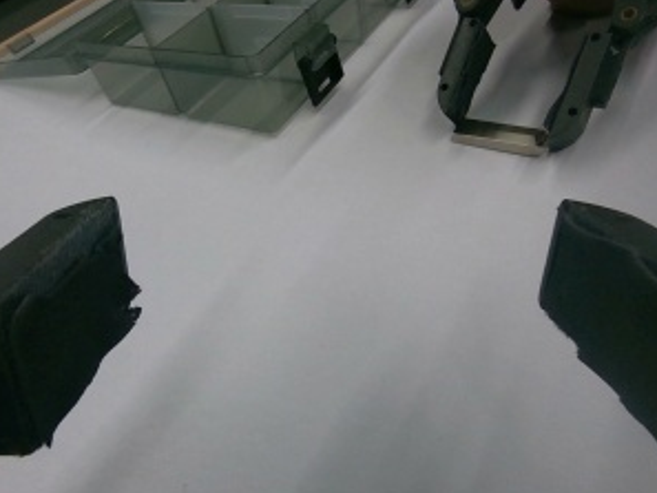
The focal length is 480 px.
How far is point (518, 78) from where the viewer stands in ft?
0.772

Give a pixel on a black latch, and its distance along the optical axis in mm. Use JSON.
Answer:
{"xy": [321, 74], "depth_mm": 234}

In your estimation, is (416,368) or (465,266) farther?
(465,266)

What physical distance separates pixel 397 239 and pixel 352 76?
12.3cm

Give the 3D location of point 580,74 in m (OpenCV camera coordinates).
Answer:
(0.091, -0.063, 0.178)

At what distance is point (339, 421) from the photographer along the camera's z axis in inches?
5.35

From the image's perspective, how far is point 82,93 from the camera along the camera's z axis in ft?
0.994

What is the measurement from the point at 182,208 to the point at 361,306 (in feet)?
0.320

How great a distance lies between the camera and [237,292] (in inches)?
6.82

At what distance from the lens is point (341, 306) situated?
6.40 inches

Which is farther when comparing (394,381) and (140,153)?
(140,153)

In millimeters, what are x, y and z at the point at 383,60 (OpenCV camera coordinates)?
(30, -103, 266)

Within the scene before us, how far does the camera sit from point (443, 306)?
0.514 feet

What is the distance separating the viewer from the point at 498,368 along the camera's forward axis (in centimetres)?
14.0

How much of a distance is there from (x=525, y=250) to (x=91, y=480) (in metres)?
0.153

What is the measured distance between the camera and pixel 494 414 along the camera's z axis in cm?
13.1

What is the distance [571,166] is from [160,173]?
0.181 meters

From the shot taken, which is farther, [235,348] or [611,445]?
[235,348]
